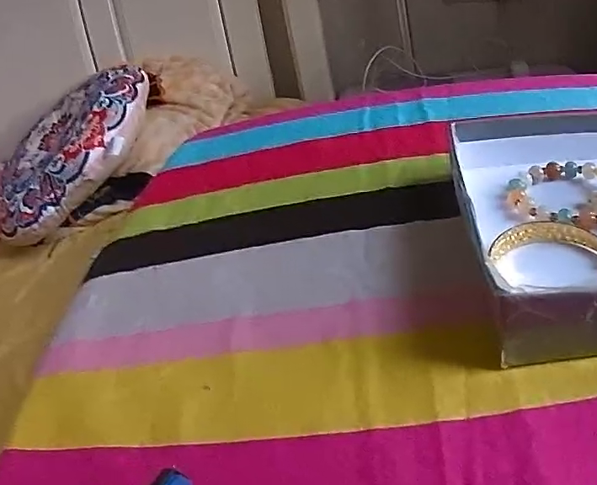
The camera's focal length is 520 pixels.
Q: Estimate the real-world distance between point (x=329, y=119) and the round patterned cushion near (x=75, y=154).
A: 19.1 inches
Q: Could you estimate how far the round patterned cushion near (x=75, y=154) is from the camera?
A: Somewhere near 29.9 inches.
Q: Let me know the depth of point (x=329, y=119).
A: Point (x=329, y=119) sits about 18.0 inches away.
Q: Find the distance between point (x=523, y=205) and the camera.
A: 9.5 inches, roughly.
Q: Which sits closer to the camera, point (x=271, y=384) or point (x=43, y=190), in this frame?
A: I'd say point (x=271, y=384).
Q: Between point (x=411, y=192) and point (x=43, y=190), what's the distance?
A: Just about 26.7 inches.
Q: Along the viewing direction, how far away is point (x=435, y=325)?
A: I'd estimate 7.8 inches.
Q: Which is the closer of the two, point (x=411, y=192) or point (x=540, y=403)?
A: Point (x=540, y=403) is in front.
